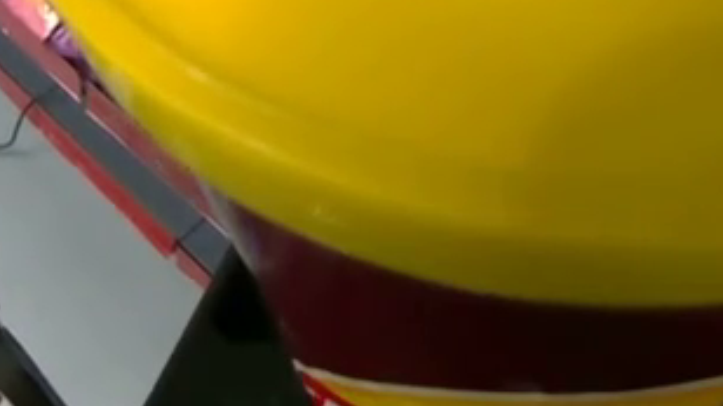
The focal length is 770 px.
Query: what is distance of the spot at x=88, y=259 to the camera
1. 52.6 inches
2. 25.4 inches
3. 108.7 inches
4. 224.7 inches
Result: 1. 52.6 inches
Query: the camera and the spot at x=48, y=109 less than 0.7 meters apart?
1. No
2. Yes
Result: 1. No
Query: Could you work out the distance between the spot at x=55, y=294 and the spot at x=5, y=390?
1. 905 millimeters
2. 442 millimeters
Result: 1. 905 millimeters
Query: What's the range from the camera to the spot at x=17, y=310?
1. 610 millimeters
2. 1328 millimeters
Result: 2. 1328 millimeters
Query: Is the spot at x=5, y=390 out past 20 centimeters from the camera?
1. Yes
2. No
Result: 1. Yes
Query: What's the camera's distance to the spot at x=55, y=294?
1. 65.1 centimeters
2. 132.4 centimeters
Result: 2. 132.4 centimeters
